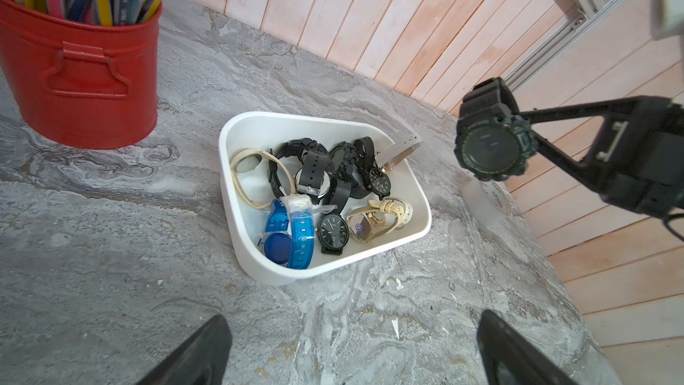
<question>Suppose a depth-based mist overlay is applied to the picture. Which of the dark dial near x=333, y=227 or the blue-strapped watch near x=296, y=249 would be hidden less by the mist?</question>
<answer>the blue-strapped watch</answer>
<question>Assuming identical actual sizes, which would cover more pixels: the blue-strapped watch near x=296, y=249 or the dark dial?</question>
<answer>the blue-strapped watch</answer>
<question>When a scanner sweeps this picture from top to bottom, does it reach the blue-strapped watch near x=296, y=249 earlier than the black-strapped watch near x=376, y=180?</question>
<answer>no</answer>
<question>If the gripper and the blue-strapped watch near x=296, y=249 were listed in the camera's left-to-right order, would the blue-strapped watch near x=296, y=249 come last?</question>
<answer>no</answer>
